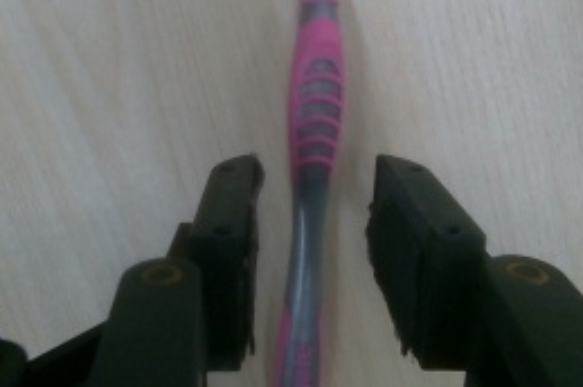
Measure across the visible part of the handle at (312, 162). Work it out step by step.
Actual size ≈ 1.1 cm
Edge pixels: (291, 161), (334, 163)
Size in pixels = √((334 − 291)² + (163 − 161)²) = 43 px
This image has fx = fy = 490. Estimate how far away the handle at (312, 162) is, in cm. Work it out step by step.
Distance = focal length × actual size ÷ size in pixels = 490 × 1.1 ÷ 43 = 12.5 cm
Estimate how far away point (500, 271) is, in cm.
6.8
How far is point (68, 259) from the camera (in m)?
0.144
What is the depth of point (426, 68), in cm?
12.1
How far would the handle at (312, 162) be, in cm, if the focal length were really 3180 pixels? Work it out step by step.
Distance = focal length × actual size ÷ size in pixels = 3180 × 1.1 ÷ 43 = 81.3 cm
